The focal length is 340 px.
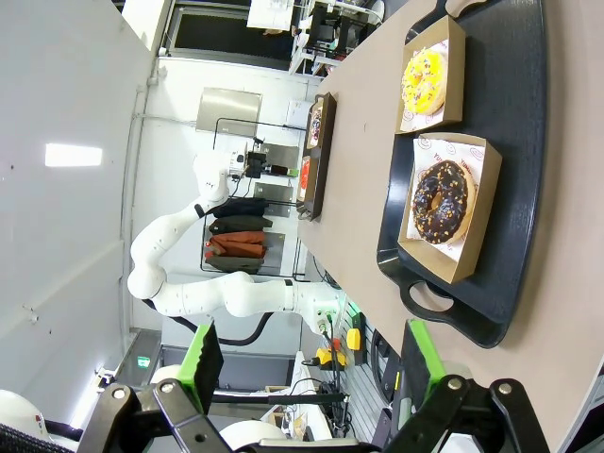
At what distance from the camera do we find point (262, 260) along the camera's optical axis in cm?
432.9

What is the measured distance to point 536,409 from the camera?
0.214m

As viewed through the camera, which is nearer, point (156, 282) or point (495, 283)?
point (495, 283)

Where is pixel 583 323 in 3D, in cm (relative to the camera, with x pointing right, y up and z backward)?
(21.1, -6.7, -18.9)

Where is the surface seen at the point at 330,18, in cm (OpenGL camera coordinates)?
(25.0, 195.3, -266.4)

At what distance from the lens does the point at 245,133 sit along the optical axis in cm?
410.9

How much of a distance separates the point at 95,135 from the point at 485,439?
3.400m

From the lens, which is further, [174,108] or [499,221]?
[174,108]

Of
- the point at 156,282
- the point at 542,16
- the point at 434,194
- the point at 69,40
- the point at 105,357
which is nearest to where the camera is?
the point at 542,16

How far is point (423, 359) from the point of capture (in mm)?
105

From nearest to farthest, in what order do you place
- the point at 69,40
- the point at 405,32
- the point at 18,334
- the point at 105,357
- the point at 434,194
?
the point at 434,194, the point at 405,32, the point at 18,334, the point at 69,40, the point at 105,357

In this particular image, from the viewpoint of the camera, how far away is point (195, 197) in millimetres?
4126

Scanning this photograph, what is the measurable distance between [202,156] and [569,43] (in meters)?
1.069

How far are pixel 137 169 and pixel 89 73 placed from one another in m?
1.761

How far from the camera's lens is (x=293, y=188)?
440.5cm

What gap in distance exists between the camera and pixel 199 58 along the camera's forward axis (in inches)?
153.46

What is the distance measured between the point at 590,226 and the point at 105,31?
3.400m

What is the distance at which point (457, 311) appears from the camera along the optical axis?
0.330 meters

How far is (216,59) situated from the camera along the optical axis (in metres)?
3.939

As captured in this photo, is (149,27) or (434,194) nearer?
(434,194)

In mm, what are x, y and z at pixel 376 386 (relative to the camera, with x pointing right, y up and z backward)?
(188, -391, -809)

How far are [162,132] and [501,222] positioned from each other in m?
4.307

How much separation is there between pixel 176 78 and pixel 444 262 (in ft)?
14.480
